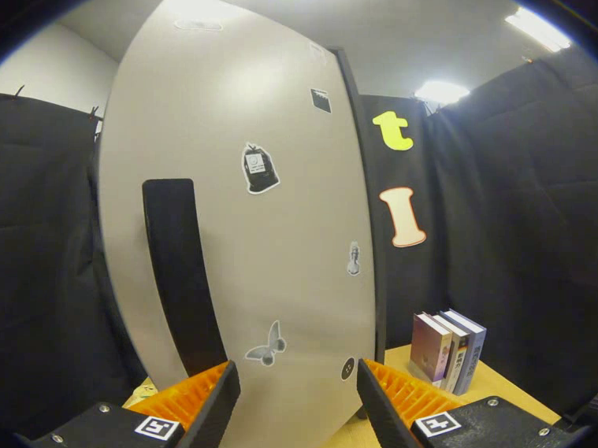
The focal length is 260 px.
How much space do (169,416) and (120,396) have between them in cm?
113.5

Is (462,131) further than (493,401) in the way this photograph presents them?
Yes

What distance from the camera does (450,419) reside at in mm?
53

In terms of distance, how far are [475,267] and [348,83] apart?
1026 millimetres

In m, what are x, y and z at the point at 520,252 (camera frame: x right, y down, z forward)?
(0.868, 0.088, 0.732)

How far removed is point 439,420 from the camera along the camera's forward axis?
5.5 centimetres

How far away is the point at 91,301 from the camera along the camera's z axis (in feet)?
2.360

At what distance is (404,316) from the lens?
994 mm

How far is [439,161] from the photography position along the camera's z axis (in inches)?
44.15

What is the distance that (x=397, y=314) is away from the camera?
99.5 cm

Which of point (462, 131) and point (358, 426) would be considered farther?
point (462, 131)

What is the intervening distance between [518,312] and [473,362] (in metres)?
0.564

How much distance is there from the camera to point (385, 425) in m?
0.071

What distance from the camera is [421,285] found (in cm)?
101.8

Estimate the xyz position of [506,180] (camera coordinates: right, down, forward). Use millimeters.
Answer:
(839, -241, 794)

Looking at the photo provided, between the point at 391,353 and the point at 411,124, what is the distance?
1213 mm

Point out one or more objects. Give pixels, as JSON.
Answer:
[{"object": "dark bag-shaped sticker", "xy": [259, 168]}, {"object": "cabinet door", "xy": [239, 238]}, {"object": "grey butterfly sticker", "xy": [268, 346]}, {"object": "small dark square", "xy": [321, 101]}]

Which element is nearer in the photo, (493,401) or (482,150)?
(493,401)
